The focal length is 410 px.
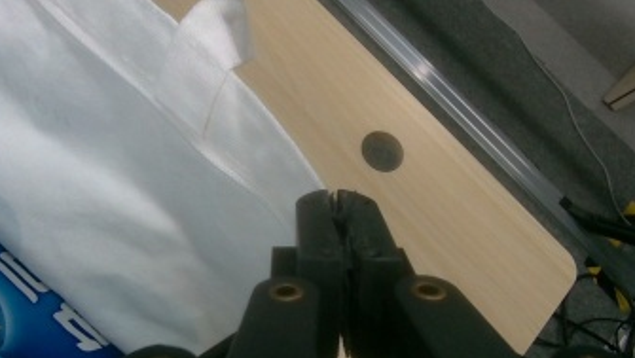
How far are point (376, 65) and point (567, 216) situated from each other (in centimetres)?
109.7

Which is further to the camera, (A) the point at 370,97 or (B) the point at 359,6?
(B) the point at 359,6

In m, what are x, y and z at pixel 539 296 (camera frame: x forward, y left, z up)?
(0.454, -0.239, -0.128)

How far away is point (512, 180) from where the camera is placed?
131.1 centimetres

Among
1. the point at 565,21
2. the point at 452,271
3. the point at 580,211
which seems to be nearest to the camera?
the point at 452,271

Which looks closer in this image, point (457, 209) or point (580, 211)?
point (457, 209)

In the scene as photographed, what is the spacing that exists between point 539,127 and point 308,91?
1213mm

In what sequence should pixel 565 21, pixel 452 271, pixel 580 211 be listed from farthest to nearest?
pixel 565 21 → pixel 580 211 → pixel 452 271

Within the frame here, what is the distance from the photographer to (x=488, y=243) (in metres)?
0.460

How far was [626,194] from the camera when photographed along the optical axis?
55.58 inches

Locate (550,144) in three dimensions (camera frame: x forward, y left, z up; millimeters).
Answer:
(1407, -766, 111)

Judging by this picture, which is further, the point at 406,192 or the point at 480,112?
the point at 480,112

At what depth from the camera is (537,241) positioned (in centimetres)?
47.8

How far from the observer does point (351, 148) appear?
0.458 m

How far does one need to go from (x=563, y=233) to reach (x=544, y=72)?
0.592 m

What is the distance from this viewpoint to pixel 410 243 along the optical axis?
0.436 meters

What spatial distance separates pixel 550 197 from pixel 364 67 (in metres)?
1.075

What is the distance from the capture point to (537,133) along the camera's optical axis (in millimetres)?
1411

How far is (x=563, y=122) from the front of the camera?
57.35 inches

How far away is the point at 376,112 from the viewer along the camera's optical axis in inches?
18.99

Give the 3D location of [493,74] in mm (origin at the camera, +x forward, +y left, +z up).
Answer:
(1457, -599, 355)

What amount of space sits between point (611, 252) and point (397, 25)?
988 mm

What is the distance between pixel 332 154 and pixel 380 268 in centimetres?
37.4
